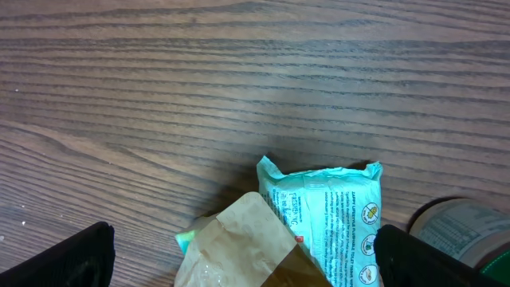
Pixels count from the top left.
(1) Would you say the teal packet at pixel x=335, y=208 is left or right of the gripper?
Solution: The teal packet at pixel x=335, y=208? right.
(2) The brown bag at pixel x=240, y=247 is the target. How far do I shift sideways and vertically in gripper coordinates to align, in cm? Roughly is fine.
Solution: Go 1 cm left and 4 cm down.
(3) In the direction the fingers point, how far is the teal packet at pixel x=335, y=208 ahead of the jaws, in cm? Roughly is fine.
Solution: About 5 cm, forward only.
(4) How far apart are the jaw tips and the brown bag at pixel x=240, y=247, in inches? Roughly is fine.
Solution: Approximately 2 in.
